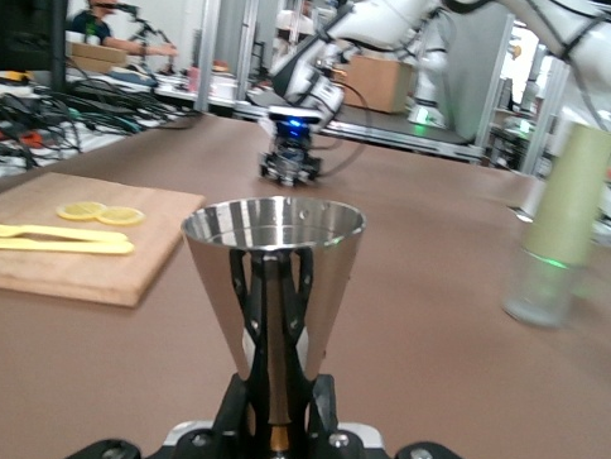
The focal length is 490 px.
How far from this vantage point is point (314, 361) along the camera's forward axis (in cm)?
12.0

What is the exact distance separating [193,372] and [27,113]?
2.816 feet

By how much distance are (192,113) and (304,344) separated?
1.72 m

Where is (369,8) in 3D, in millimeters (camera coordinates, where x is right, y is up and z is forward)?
(135, 466, 1015)

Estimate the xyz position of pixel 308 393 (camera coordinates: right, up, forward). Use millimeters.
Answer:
(1, -42, 126)

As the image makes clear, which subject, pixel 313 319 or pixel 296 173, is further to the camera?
pixel 296 173

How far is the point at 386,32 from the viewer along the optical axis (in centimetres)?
101.4

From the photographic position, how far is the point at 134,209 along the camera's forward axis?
25.72 inches

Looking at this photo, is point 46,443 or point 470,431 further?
point 470,431

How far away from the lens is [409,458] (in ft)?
0.36

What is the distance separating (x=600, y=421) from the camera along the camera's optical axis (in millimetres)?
423

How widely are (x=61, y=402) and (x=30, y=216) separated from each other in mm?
318

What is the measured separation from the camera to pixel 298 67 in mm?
1068

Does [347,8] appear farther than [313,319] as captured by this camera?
Yes

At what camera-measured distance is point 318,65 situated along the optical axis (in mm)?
1074

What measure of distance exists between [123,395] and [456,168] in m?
1.44

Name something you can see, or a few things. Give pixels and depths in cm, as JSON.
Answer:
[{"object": "steel cone cup", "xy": [272, 276], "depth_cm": 10.4}]

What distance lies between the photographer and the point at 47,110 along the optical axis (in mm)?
1055
